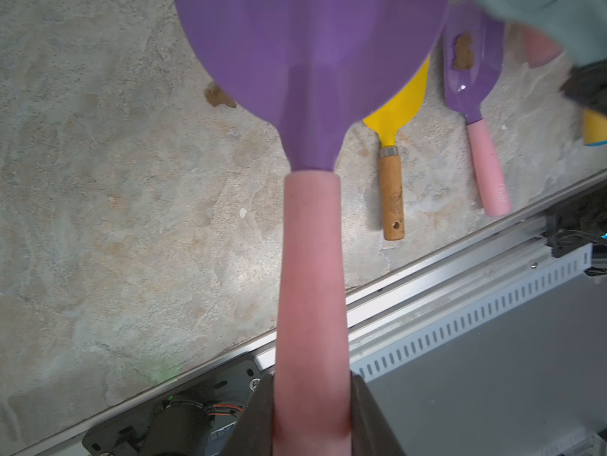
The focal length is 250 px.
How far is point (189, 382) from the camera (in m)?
0.284
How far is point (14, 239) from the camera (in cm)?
21.6
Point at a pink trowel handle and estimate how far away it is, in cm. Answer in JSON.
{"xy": [488, 168], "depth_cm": 27.7}
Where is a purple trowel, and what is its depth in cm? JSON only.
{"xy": [470, 26], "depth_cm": 23.6}
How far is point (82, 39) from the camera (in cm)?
19.0
